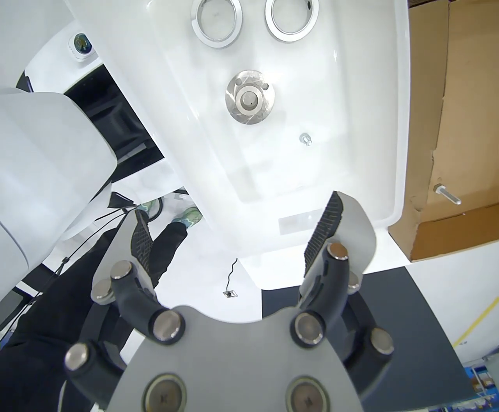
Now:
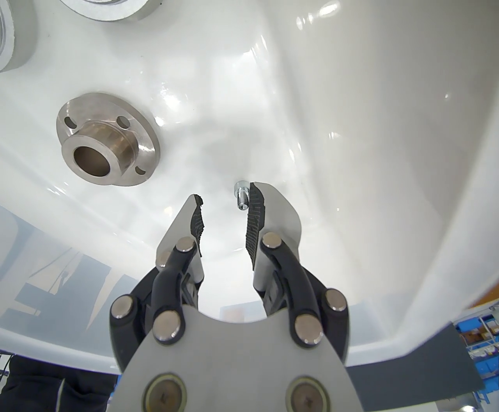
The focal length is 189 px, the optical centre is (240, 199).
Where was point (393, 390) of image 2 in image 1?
[389, 394]
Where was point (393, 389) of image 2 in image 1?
[389, 393]
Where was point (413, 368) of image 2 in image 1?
[408, 374]
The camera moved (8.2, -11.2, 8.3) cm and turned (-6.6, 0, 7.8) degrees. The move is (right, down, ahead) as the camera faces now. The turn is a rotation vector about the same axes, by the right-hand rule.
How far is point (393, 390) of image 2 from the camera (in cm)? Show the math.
In image 1: (389, 394)
Lens distortion: too large to triangulate
Estimated depth ≈ 54.9 cm
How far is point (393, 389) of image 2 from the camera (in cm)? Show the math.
In image 1: (389, 393)
Lens distortion: too large to triangulate
Estimated depth ≈ 55.2 cm
